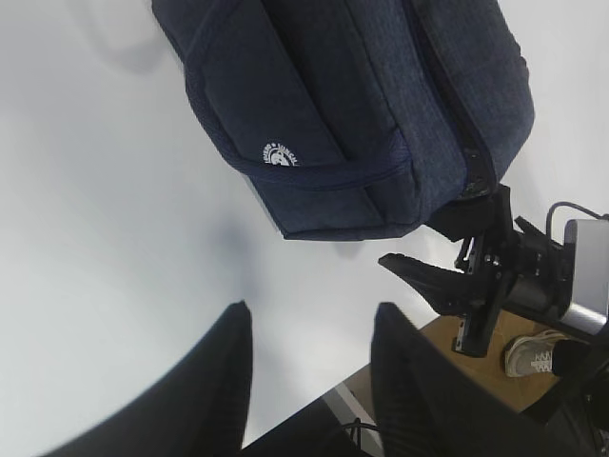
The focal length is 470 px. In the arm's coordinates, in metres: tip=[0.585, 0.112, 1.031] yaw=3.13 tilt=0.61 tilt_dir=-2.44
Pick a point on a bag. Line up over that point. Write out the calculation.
Bag: at (364, 113)
Going straight down, the gripper lands at: (142, 263)
Gap right in the picture ≈ 0.085 m
Gap up in the picture ≈ 0.091 m
Picture right, in the arm's axes = (cos(yaw), sin(yaw)) = (cos(3.13), sin(3.13)) = (-1.000, 0.012)
Picture up, in the arm's axes = (-sin(yaw), cos(yaw)) = (-0.012, -1.000)
Move = gap right × picture right + gap up × picture up = 0.085 × (-1.000, 0.012) + 0.091 × (-0.012, -1.000) = (-0.086, -0.090) m
Goal = tip + move = (0.585, 0.112) + (-0.086, -0.090) = (0.499, 0.022) m
Distance to move = √((-0.086)² + (-0.090)²) = 0.124 m
Lined up before the move (within 0.02 m)? 0.124 ≥ 0.02, so no
